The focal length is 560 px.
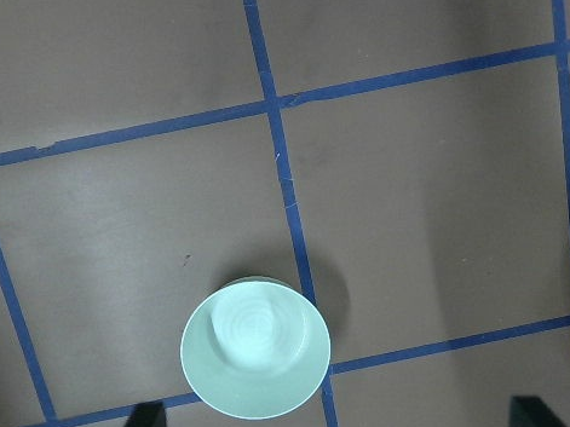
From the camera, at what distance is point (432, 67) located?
442 mm

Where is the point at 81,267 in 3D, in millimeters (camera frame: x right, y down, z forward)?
(-168, 45, 469)

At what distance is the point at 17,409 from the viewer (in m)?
0.50

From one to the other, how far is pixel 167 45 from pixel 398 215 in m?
0.23

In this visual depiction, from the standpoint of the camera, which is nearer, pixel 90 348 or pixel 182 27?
pixel 182 27

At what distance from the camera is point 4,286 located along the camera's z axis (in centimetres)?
47.0

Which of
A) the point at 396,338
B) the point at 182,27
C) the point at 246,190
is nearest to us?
the point at 182,27

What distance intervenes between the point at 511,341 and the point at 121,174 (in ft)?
1.20

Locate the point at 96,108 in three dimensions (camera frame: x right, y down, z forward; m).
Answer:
(-0.147, -0.082, 0.440)

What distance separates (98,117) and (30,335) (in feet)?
0.64

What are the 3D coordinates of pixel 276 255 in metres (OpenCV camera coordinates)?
(-0.007, 0.036, 0.474)

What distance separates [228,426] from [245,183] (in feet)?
0.73

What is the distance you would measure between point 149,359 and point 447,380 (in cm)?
26.6

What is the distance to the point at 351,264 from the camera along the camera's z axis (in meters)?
0.48

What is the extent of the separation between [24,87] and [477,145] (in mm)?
360

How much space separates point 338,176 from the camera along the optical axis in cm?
46.0

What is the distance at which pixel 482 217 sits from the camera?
0.47 metres

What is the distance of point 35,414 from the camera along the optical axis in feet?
1.64

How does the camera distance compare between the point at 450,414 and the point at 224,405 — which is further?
the point at 450,414

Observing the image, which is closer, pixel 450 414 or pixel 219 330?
pixel 219 330

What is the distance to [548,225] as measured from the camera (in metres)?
0.48

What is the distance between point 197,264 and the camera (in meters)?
0.47

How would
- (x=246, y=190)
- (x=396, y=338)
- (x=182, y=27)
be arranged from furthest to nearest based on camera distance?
(x=396, y=338), (x=246, y=190), (x=182, y=27)
